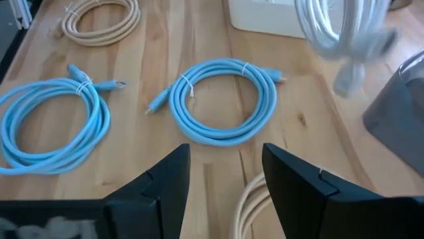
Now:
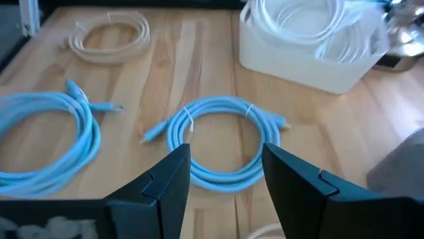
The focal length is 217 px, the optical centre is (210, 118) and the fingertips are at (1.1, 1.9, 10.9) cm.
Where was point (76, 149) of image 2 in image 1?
[89, 127]
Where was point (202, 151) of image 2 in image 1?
[204, 112]
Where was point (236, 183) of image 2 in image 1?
[239, 136]
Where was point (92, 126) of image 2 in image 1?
[100, 104]
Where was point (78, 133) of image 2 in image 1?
[88, 112]
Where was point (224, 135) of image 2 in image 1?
[224, 95]
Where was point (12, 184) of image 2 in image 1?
[37, 163]
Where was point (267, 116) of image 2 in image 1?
[263, 73]
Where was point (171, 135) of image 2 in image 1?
[174, 102]
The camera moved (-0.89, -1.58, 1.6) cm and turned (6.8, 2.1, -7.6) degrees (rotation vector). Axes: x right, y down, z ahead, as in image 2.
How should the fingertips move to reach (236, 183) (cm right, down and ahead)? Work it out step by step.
Same point in image 1: (239, 136)
Lens distortion: small
Without the rotation = (239, 136) rotated by (-6.8, -2.1, 7.6) degrees = (227, 165)
Shift in y = 165 - 183 = -18 px
Pixels from centre = 165 - 118 = 47 px
Depth = (focal length * move down - pixels from centre * move ahead) / shift = (217 * (-1.58) - 47 * 1.6) / (-18) = (-342.86 - 75.2) / (-18) = -418.06 / (-18) = 23.2 cm
Right of the camera = (x - centre x) * depth / focal length = (236 - 210) * 23.2 / 217 = 2.8 cm
Down from the camera = (y - centre y) * depth / focal length = (183 - 118) * 23.2 / 217 = 6.9 cm
From the fingertips = (right, down, depth) - fingertips = (2.8, 6.9, 23.2) - (1.1, 1.9, 10.9) = (1.7, 5.0, 12.3) cm
Between the fingers? no
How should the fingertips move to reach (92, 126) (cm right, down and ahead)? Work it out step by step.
Same point in image 1: (100, 104)
Lens distortion: small, but the parallax is too slight for a reliable depth
Estimated depth: about 27.7 cm
Right of the camera: about -15.3 cm
Down from the camera: about 1.0 cm
From the fingertips = (right, down, depth) - fingertips = (-15.3, 1.0, 27.7) - (1.1, 1.9, 10.9) = (-16.4, -0.9, 16.8) cm
Between the fingers? no
